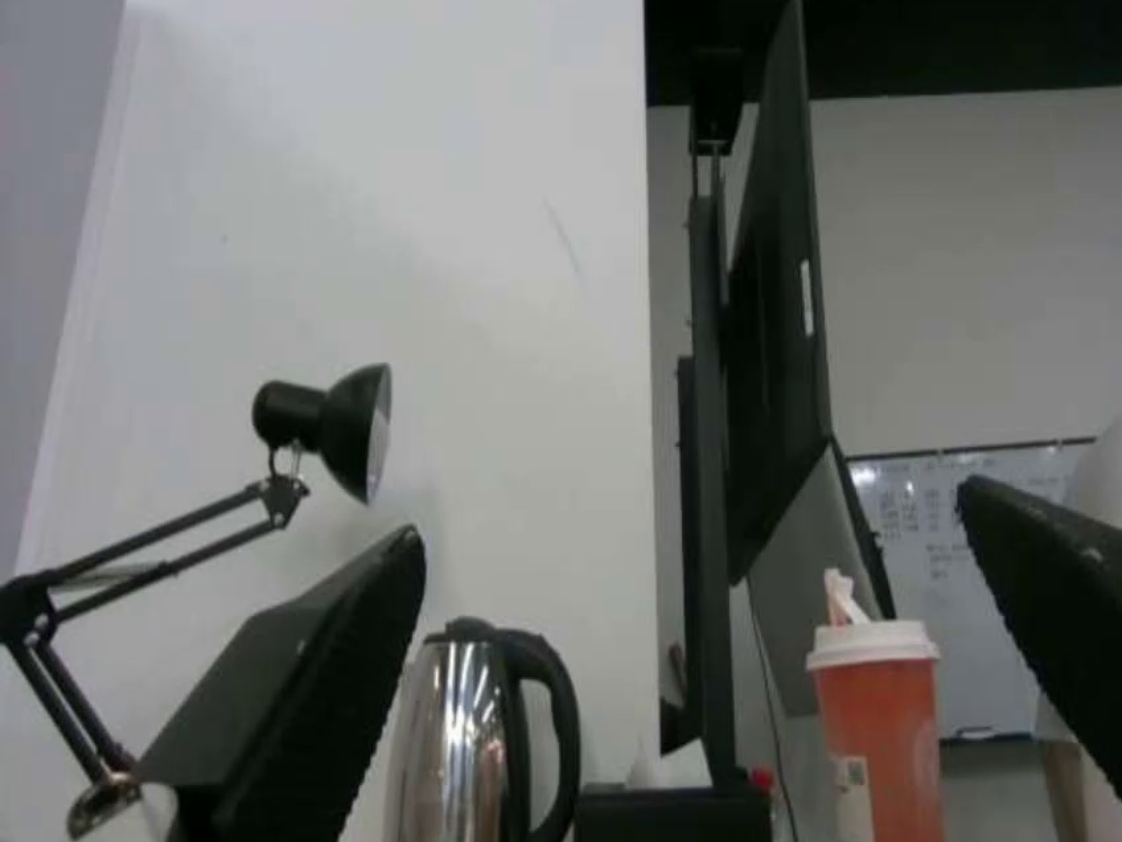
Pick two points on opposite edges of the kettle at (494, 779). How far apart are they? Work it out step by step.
Actual span ≈ 20.0 cm
Opposite edges: (387, 772), (581, 786)
Apparent span = √((581 - 387)² + (786 - 772)²) = 195 px
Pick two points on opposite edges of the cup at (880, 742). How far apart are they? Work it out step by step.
Actual span ≈ 7.0 cm
Opposite edges: (824, 745), (937, 740)
Apparent span = √((937 - 824)² + (745 - 740)²) = 113 px
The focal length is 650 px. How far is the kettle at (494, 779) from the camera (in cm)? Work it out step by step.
Distance from the camera = focal length · actual span / apparent span = 650 · 20.0 / 195 = 66.7 cm
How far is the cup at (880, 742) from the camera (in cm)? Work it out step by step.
Distance from the camera = focal length · actual span / apparent span = 650 · 7.0 / 113 = 40.3 cm
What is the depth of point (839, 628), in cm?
44.0
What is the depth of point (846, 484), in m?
1.664
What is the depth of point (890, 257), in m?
3.016
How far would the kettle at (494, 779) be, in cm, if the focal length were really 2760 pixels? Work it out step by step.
Distance from the camera = focal length · actual span / apparent span = 2760 · 20.0 / 195 = 283.1 cm
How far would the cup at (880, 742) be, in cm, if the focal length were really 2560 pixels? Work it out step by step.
Distance from the camera = focal length · actual span / apparent span = 2560 · 7.0 / 113 = 158.6 cm
